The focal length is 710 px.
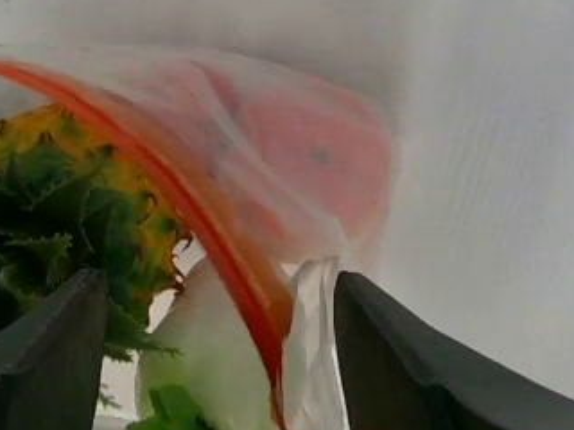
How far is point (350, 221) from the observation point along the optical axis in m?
0.360

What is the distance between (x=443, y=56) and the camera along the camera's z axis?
34.9cm

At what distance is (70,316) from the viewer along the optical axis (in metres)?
0.115

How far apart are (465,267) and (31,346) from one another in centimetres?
30.1

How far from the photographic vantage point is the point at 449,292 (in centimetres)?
37.4

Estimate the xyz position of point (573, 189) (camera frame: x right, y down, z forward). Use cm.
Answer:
(14.1, -1.3, 36.0)

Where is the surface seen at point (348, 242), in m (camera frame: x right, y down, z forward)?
(0.031, 0.014, 0.361)

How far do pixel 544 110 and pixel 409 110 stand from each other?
65mm

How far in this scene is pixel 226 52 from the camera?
1.152ft

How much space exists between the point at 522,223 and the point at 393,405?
0.288 metres

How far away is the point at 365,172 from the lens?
1.174 ft

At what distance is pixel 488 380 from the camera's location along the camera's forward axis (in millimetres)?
93

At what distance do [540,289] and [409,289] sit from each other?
6.6 centimetres

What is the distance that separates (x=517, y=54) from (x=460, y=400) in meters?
0.296

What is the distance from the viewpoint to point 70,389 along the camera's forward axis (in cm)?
10.9

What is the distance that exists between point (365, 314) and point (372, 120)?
245mm

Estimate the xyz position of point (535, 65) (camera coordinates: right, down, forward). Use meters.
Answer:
(0.120, -0.073, 0.348)

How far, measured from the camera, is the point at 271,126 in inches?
13.45
